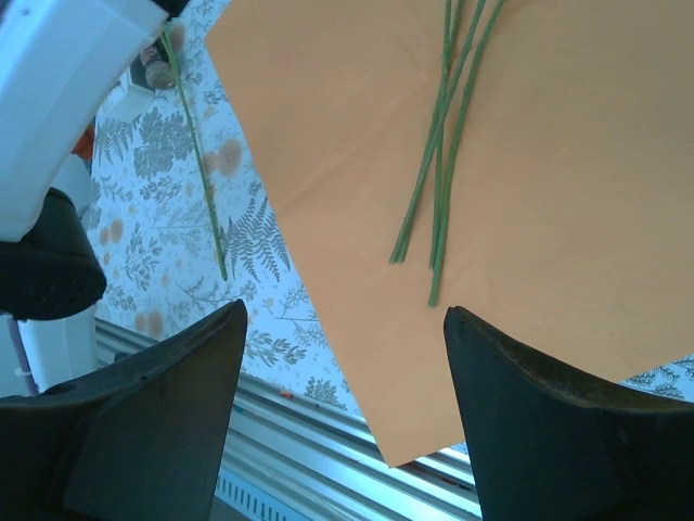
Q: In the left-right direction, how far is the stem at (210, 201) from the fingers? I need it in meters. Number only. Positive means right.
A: -0.176
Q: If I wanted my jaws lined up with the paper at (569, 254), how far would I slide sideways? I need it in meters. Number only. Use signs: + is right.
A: +0.160
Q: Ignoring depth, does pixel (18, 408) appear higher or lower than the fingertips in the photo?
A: lower
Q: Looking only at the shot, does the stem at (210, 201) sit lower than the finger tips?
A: no
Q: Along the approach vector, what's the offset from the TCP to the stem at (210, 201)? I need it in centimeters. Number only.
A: 32.4
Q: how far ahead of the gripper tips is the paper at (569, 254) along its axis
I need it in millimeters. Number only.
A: 119
